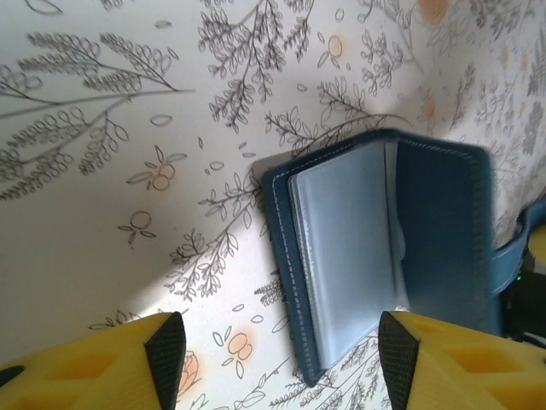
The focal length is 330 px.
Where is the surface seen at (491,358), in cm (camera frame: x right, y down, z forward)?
(4.4, 3.1, 6.7)

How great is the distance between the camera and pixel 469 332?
7.4 cm

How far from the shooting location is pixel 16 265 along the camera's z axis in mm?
82

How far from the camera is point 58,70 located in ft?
0.268

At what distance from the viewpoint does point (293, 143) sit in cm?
13.6

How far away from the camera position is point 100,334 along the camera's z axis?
0.076 m

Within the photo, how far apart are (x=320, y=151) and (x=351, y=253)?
0.052 m

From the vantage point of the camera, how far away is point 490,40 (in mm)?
255

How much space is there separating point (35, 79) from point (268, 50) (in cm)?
7.5

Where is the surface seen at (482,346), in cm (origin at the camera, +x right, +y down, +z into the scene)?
(4.3, 2.9, 6.9)

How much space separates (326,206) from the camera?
14.5cm

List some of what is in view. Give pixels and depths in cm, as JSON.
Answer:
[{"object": "navy inner cover", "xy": [444, 238], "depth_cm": 15.5}]

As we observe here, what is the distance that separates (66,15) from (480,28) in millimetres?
271

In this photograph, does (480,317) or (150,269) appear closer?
(150,269)

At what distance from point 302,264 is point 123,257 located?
7.2 centimetres

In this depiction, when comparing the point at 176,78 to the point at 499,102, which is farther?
the point at 499,102

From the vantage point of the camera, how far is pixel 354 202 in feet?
0.513

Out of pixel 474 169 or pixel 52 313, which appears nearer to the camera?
pixel 52 313
